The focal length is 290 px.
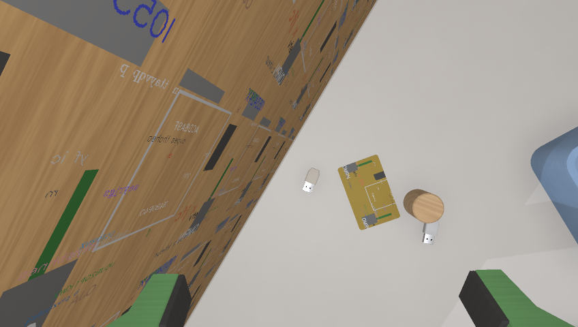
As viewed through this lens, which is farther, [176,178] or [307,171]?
[307,171]

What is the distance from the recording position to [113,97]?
0.141 meters

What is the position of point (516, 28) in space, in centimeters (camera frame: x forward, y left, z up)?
(34.5, -27.3, 16.2)

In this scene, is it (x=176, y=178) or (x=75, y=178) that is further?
(x=176, y=178)

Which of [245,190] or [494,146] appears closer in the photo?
[494,146]

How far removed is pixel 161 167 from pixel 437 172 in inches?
12.47

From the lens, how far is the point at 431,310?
0.369 metres

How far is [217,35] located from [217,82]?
0.046 m

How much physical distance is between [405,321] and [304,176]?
22.8 centimetres

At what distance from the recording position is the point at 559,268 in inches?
13.84

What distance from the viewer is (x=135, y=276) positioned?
1.017 ft

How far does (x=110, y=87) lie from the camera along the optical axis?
136 mm

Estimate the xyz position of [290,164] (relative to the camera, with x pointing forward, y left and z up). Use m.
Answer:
(0.380, -0.002, -0.001)

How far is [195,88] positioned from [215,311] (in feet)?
1.061

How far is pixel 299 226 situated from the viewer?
382 millimetres

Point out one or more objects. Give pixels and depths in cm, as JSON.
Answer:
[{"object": "plug", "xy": [430, 232], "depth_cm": 35.7}, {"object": "card", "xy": [369, 192], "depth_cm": 37.0}, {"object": "cylinder", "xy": [423, 206], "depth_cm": 32.7}, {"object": "USB stick", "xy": [311, 180], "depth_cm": 36.9}]

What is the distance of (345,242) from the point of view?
376 mm

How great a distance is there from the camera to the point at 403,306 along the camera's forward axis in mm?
372
